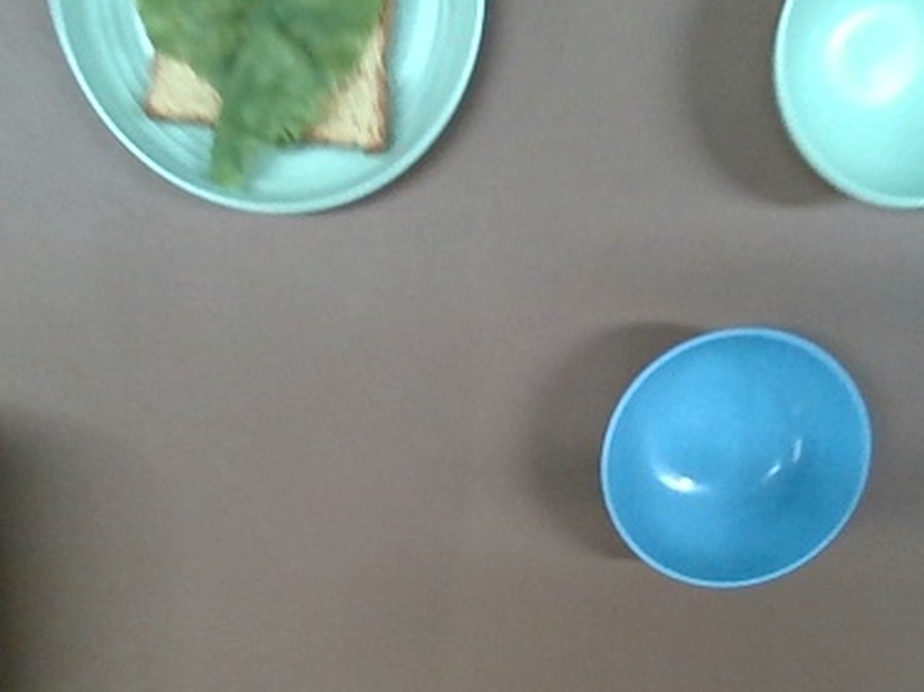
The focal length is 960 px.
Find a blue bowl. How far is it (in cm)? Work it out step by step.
Pixel: (737, 448)
Edges: (604, 458), (868, 458)
Apparent size = 868 − 604 = 264 px
True size ≈ 13.3 cm
Depth = focal length × true size / apparent size = 960 × 13.3 / 264 = 48.4 cm
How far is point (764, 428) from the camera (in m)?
0.515
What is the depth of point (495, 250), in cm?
49.7
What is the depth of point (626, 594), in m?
0.561
